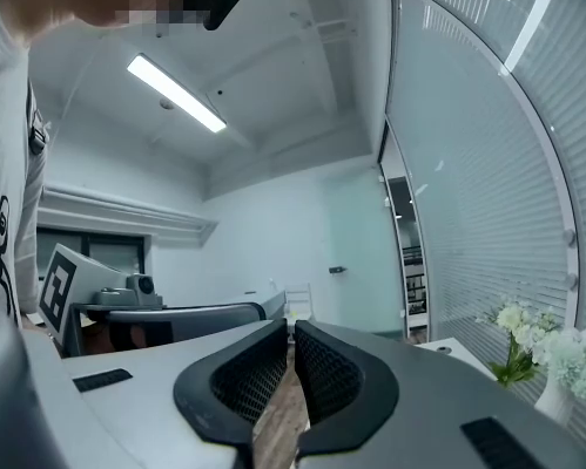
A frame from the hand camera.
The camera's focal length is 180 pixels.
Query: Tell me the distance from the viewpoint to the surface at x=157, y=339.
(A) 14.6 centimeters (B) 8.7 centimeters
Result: B
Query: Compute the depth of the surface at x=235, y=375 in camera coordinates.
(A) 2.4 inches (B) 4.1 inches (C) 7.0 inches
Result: A
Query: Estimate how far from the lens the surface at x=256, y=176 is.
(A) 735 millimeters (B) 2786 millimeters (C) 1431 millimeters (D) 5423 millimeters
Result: B
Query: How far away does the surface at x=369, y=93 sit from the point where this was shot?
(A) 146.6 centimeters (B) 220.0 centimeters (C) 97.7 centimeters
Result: A
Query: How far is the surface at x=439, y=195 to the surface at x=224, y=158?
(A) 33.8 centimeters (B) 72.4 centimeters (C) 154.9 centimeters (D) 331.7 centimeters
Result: D
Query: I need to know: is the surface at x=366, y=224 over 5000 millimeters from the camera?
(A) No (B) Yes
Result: A
